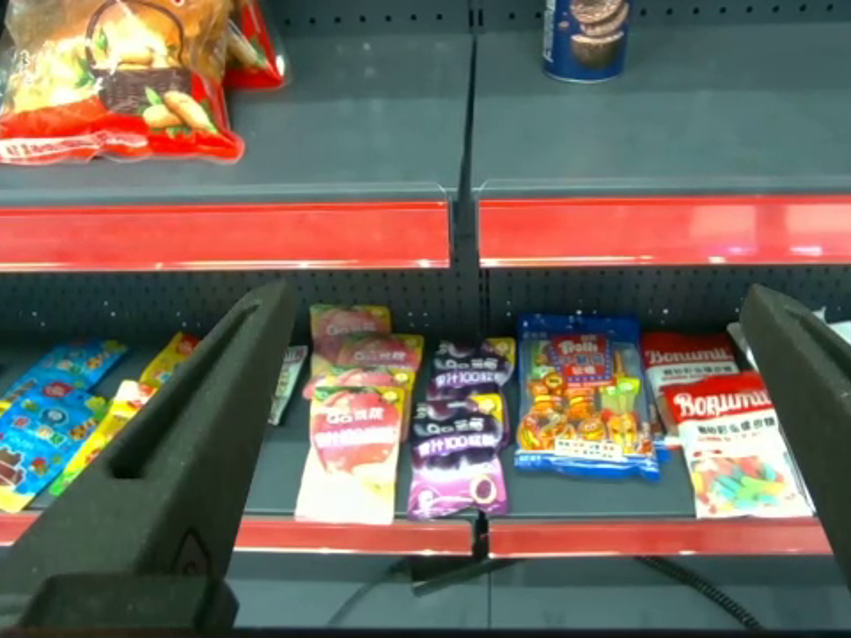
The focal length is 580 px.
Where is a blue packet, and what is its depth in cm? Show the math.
Pixel: (587, 436)
Endpoints: (522, 394), (646, 398)
Apparent size = √((646 − 522)² + (398 − 394)²) = 124 px
Actual size ≈ 14.7 cm
Depth = focal length × actual size ÷ apparent size = 580 × 14.7 ÷ 124 = 68.8 cm
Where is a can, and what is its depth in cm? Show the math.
Pixel: (598, 52)
Endpoints: (545, 41), (626, 41)
Apparent size = 626 − 545 = 81 px
Actual size ≈ 6.2 cm
Depth = focal length × actual size ÷ apparent size = 580 × 6.2 ÷ 81 = 44.4 cm
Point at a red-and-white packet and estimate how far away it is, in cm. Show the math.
Pixel: (749, 484)
Endpoints: (717, 375), (755, 514)
Apparent size = √((755 − 717)² + (514 − 375)²) = 144 px
Actual size ≈ 16.3 cm
Depth = focal length × actual size ÷ apparent size = 580 × 16.3 ÷ 144 = 65.7 cm
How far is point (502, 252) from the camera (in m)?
0.350
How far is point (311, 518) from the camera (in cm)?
62.6
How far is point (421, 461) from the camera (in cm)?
66.1
